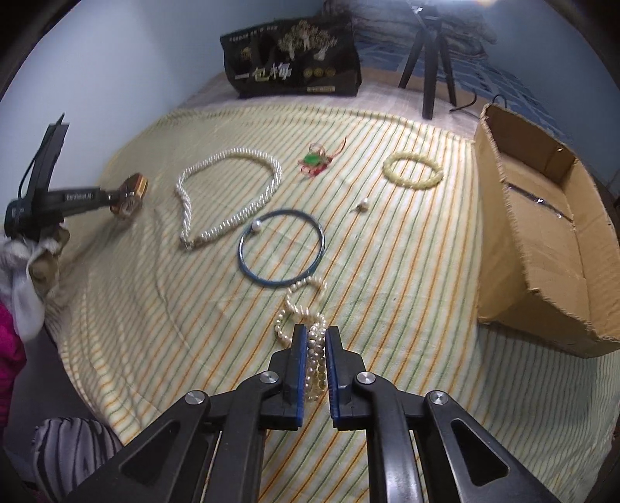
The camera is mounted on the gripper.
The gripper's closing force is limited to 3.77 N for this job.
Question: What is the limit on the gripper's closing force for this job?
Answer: The closing force is limited to 3.77 N.

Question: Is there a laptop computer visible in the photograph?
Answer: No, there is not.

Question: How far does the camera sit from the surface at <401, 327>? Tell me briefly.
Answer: 14.7 cm.

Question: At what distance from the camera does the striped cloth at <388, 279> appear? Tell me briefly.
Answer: Maybe 16.4 cm.

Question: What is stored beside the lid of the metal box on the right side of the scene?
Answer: The box on the right is made of brown cardboard rather than metal, and a thin, dark, pen-like object lies in it.

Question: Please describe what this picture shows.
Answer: A black gripper with two jaws is positioned over a striped cloth on which beaded strands, rings and small ornaments are spread, with an open cardboard box to the right, a black package and tripod-like legs in the background, and another dark mechanical arm to the left.

